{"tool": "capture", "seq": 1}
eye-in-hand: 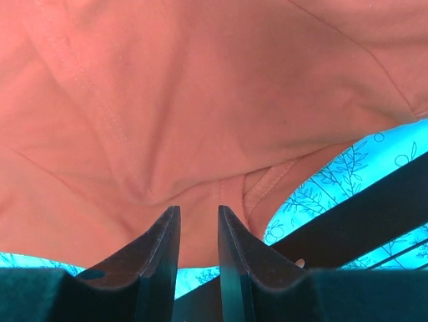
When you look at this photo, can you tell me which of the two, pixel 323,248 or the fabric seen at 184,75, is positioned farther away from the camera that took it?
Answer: the fabric seen at 184,75
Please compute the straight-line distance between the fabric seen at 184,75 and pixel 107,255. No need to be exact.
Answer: 17 cm
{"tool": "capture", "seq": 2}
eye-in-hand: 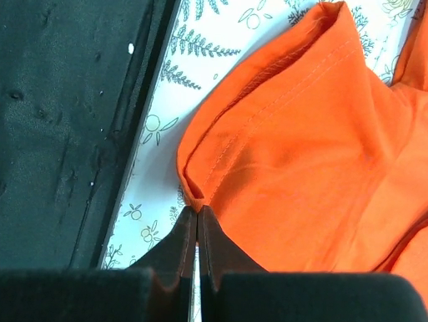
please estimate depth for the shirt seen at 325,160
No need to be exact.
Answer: 20 cm
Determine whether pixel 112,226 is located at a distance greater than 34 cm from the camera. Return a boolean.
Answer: false
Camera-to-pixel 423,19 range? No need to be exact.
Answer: 20 cm
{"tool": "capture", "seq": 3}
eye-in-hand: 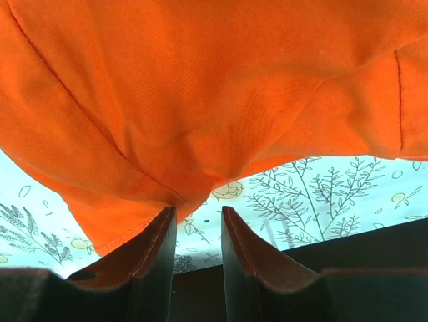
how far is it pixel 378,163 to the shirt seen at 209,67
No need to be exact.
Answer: 12 cm
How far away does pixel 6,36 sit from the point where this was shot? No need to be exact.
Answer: 10 cm
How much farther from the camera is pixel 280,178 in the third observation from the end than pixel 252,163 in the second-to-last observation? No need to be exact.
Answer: 5 cm
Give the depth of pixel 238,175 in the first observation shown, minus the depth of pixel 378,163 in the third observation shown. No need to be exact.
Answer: 6 cm
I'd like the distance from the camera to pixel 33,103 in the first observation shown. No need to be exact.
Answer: 24 cm
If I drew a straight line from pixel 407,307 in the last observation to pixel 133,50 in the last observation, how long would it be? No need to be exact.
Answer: 10 cm
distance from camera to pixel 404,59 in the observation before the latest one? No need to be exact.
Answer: 20 cm
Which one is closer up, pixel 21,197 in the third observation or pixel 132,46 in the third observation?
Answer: pixel 132,46 in the third observation
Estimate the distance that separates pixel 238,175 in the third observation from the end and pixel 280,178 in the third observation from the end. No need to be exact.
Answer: 3 cm
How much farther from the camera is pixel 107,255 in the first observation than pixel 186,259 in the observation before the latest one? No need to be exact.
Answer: 20 cm
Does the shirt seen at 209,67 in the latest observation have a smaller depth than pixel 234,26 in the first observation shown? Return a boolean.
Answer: true
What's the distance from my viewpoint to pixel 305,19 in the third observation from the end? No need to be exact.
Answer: 19 cm
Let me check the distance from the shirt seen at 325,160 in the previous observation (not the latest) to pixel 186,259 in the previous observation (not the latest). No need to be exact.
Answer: 14 cm
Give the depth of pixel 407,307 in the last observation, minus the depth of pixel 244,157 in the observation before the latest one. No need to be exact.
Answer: -15 cm
